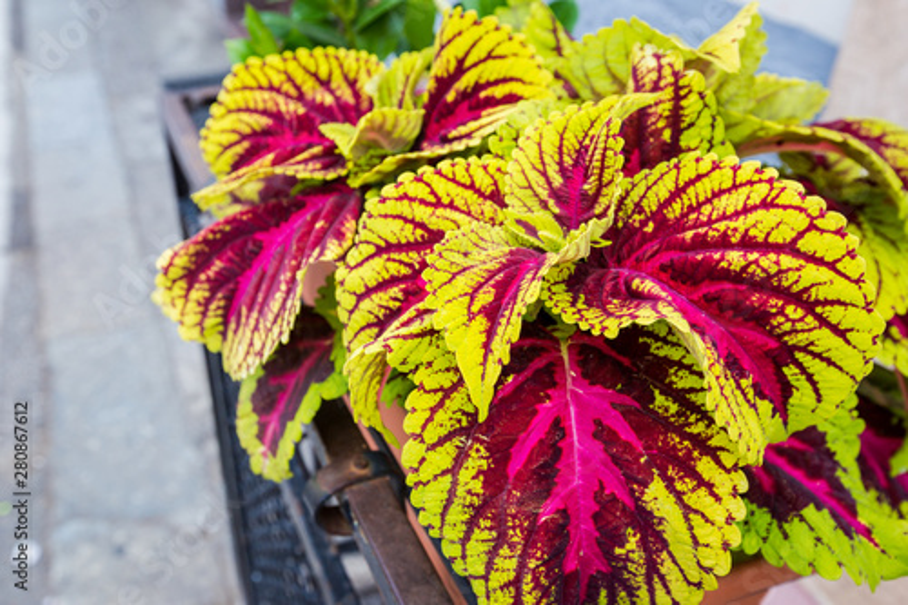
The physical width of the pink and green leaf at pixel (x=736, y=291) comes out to 7 centimeters.
